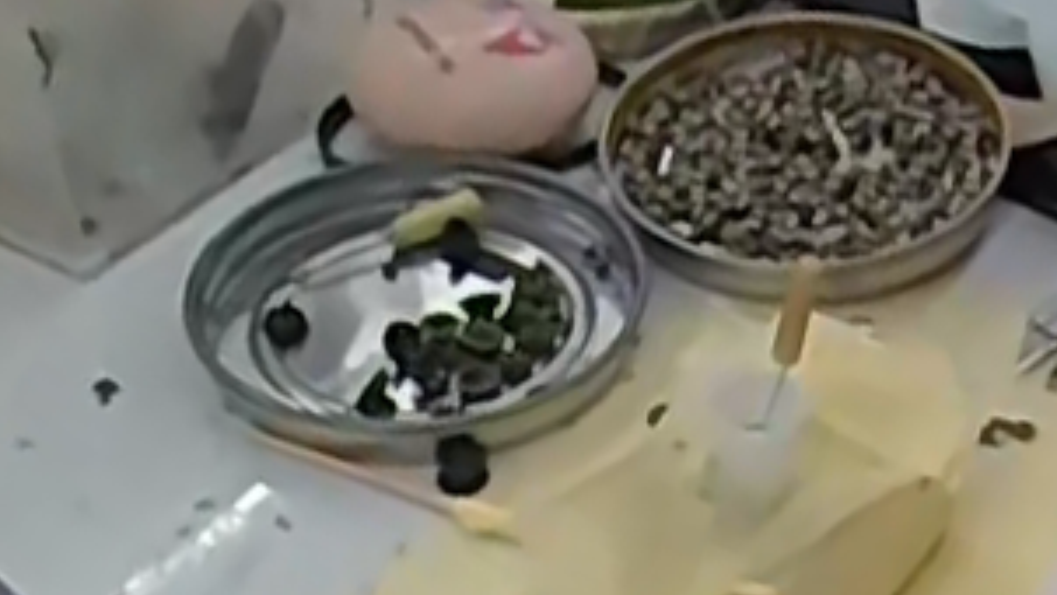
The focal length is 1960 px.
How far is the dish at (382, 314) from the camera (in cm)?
35.5
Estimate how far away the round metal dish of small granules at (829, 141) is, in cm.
39.0
